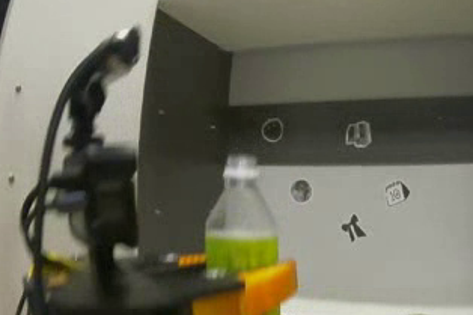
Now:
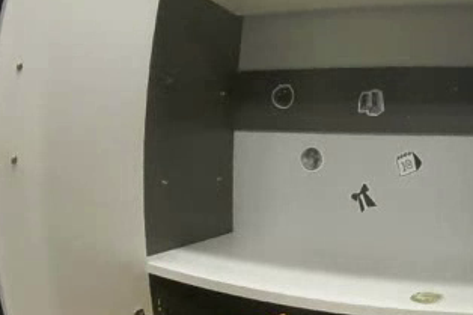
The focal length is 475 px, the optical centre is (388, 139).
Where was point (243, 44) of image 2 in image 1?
[232, 80]
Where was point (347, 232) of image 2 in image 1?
[338, 262]
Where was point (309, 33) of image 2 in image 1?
[297, 66]
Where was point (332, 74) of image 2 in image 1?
[320, 106]
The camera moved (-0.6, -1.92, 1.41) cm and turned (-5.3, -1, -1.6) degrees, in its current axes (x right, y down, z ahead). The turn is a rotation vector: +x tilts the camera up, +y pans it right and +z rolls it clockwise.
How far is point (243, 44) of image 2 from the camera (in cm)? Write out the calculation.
In image 1: (232, 80)
Lens distortion: too large to triangulate
Depth by eye: about 83.5 cm
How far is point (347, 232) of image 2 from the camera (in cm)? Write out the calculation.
In image 1: (338, 262)
Lens distortion: too large to triangulate
Depth by eye: about 75.4 cm
